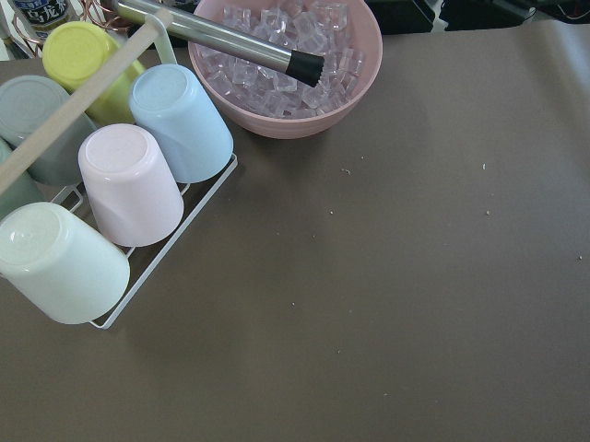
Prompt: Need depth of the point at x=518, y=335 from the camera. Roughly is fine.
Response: approximately 0.45m

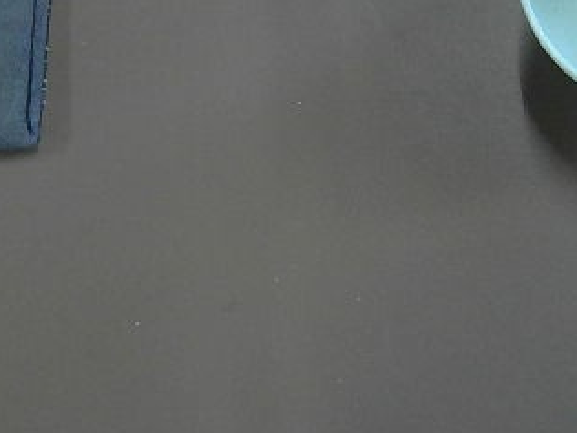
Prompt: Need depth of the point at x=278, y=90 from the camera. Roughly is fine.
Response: approximately 0.41m

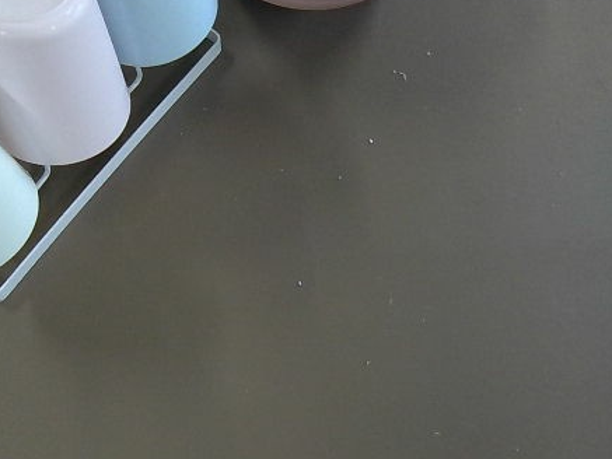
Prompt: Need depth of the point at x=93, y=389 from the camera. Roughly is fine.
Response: approximately 0.39m

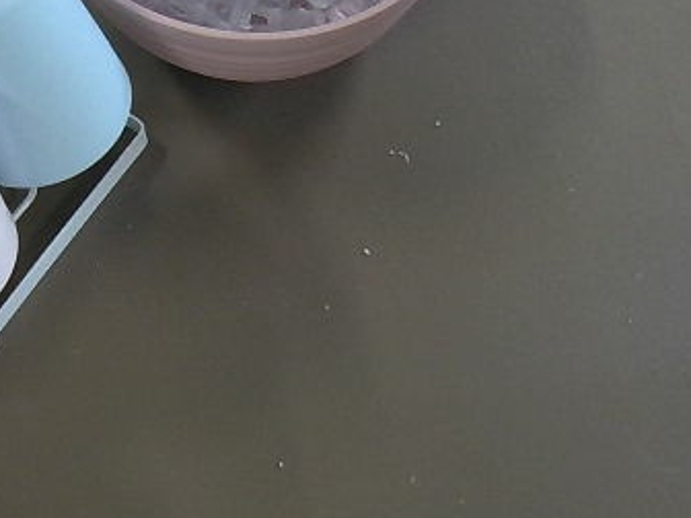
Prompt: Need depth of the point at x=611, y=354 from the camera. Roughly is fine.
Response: approximately 0.46m

